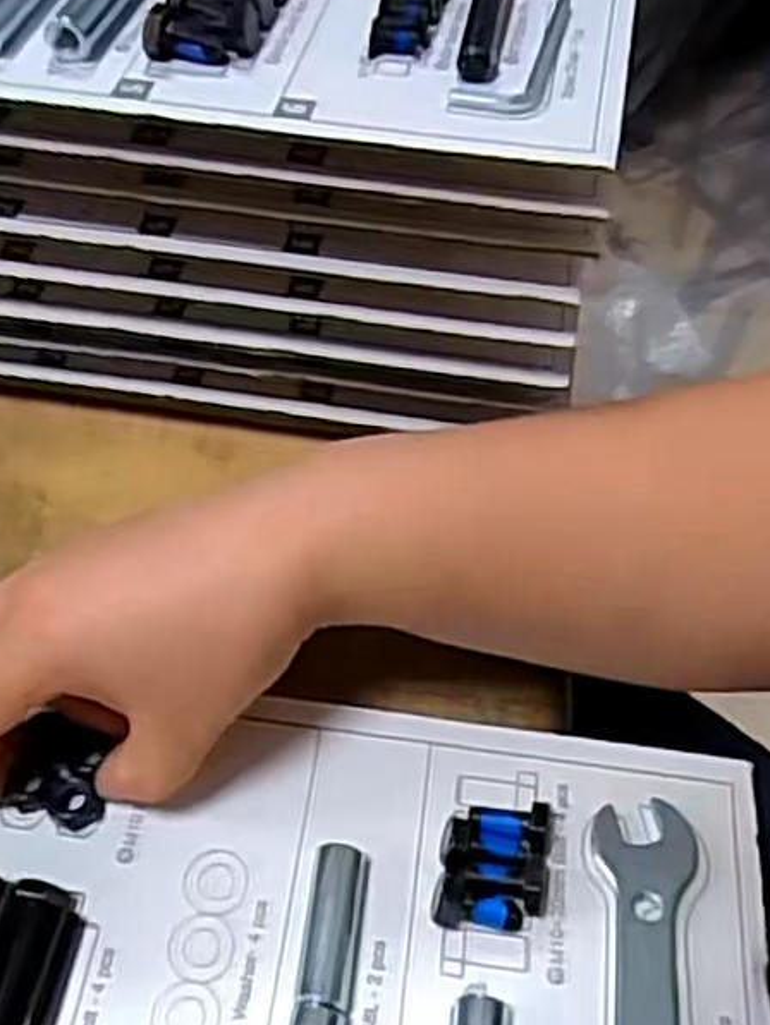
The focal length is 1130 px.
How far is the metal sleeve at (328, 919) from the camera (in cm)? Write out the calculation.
Edge pixels: (344, 844), (322, 1006)
True span ≈ 5.0 cm
Span in the image = √((344 - 322)² + (1006 - 844)²) = 163 px
Distance = focal length · true span / span in the image = 1130 · 5.0 / 163 = 34.7 cm
